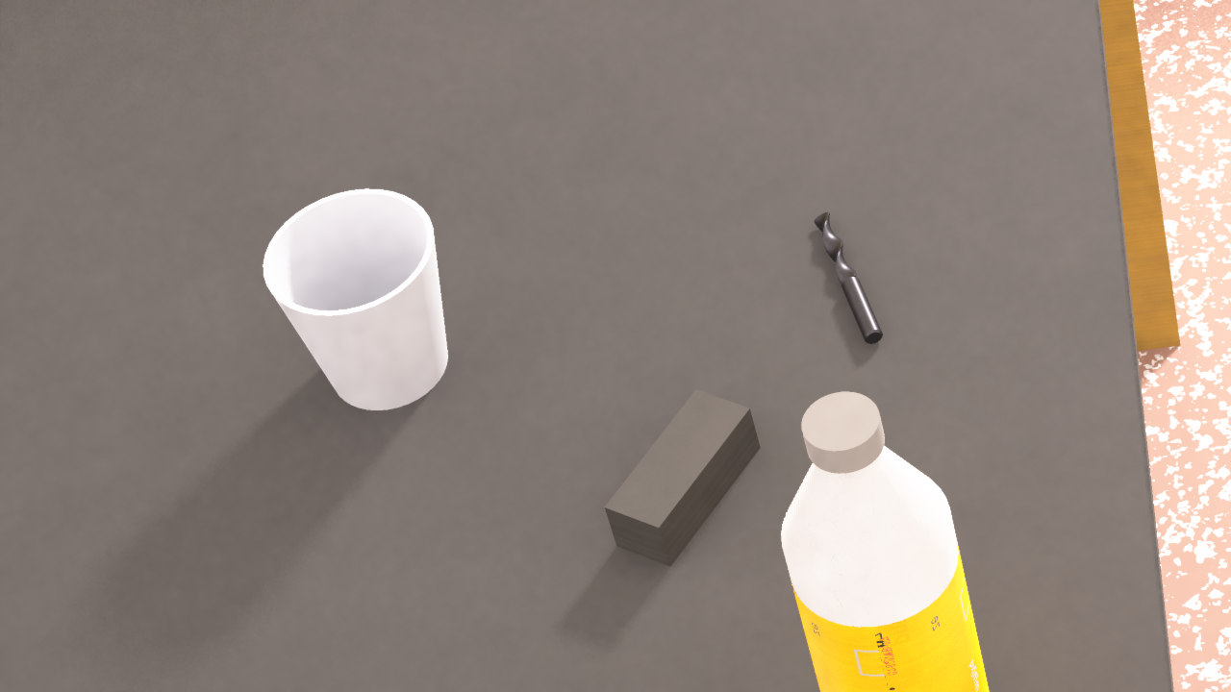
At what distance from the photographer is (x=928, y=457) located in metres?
1.648

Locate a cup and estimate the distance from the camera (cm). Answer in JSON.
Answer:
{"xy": [358, 270], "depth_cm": 175.2}

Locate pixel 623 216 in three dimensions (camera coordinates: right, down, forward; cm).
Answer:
(0.4, -6.3, 179.4)

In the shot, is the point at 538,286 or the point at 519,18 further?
the point at 519,18

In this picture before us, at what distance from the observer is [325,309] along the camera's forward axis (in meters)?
1.751

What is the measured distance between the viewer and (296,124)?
189.0 cm

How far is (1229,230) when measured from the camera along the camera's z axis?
287.9 centimetres

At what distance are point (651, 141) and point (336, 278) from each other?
7.19 inches

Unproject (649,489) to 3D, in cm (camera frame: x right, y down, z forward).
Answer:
(1.5, 6.4, 163.2)

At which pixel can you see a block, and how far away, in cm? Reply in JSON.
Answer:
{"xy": [683, 478], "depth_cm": 163.3}

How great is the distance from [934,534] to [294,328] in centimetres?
40.6

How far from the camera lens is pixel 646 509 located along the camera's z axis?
5.328 ft

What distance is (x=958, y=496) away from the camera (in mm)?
1629

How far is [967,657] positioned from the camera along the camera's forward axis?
1.472m

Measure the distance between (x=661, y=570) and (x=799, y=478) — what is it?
0.253 feet

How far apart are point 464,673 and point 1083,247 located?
35.6 cm

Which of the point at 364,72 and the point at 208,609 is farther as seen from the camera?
the point at 364,72

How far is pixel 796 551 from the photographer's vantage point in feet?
4.682
